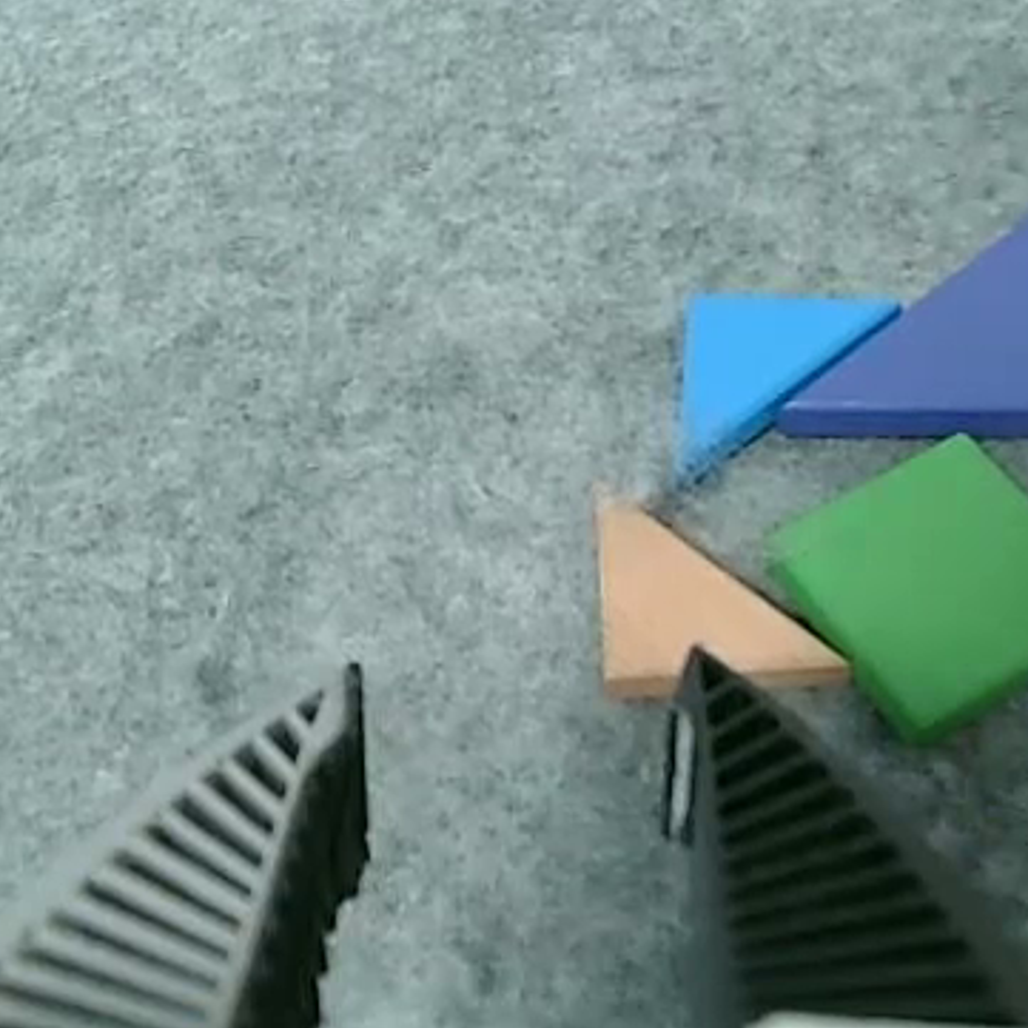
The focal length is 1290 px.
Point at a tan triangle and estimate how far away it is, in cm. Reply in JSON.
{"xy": [667, 596], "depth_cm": 17.8}
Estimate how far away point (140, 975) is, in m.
0.083
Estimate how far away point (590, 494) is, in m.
0.190
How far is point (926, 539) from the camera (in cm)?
17.3
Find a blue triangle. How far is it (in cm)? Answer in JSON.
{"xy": [998, 354], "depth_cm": 19.3}
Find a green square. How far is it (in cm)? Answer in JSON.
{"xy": [935, 573], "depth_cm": 17.1}
